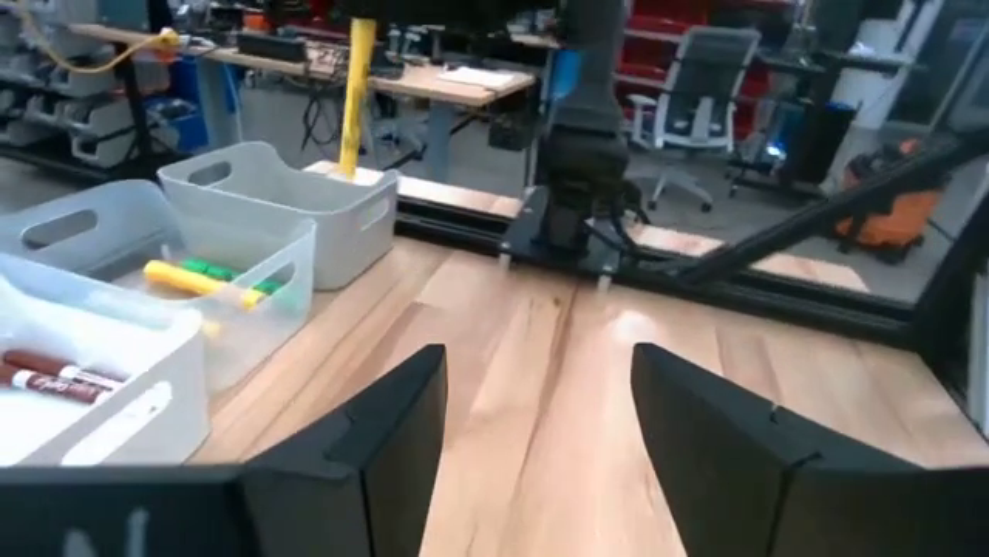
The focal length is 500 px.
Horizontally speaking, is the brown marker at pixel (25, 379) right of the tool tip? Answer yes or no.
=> no
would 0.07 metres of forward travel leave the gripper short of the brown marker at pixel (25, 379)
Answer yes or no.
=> yes
